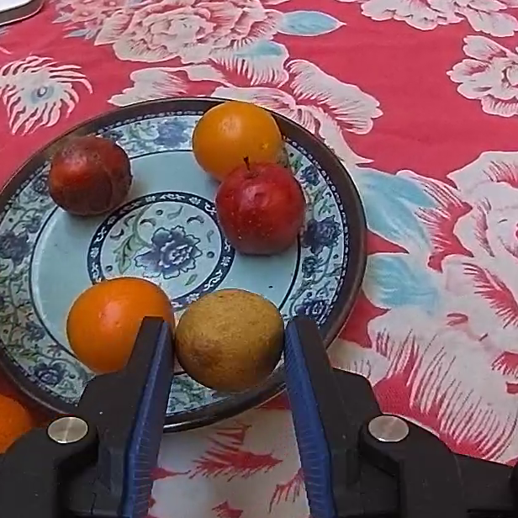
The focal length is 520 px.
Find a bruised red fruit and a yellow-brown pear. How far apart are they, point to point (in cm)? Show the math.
Bruised red fruit: pixel (90, 174), depth ≈ 19.0 cm
Yellow-brown pear: pixel (229, 338), depth ≈ 11.6 cm
Difference across the image ≈ 6.7 cm
Depth difference = 19.0 - 11.6 = 7.4 cm
Total distance = sqrt(difference across the image^2 + depth difference^2) = sqrt(6.7^2 + 7.4^2) = 10.0 cm
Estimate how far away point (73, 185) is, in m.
0.190
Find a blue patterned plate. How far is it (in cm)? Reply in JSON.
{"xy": [29, 256], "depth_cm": 19.6}
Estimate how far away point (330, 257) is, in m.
0.179
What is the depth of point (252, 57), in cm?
27.9
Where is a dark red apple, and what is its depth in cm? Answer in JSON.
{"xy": [261, 208], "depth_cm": 17.1}
